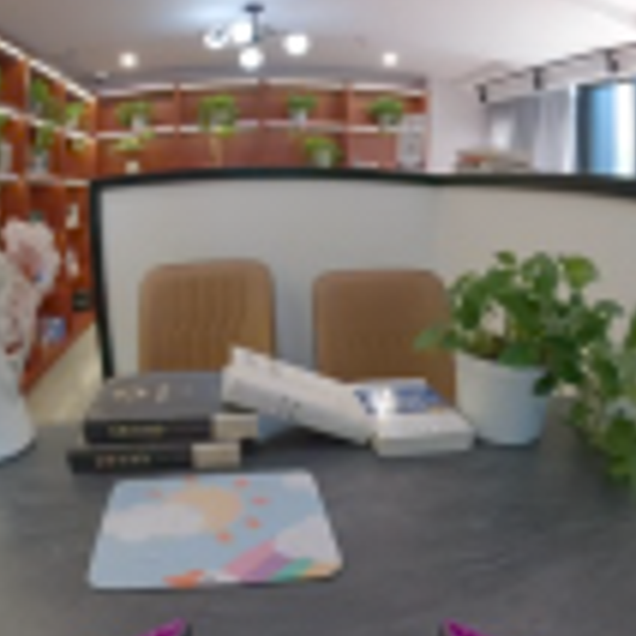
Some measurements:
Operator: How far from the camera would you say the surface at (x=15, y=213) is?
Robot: 2.9 m
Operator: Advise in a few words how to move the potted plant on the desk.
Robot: Grip the pot, keep it upright
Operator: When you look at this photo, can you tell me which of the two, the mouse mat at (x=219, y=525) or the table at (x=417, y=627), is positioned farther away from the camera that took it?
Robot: the mouse mat
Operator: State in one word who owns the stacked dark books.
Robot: Unknown
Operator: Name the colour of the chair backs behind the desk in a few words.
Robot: Light brown or tan
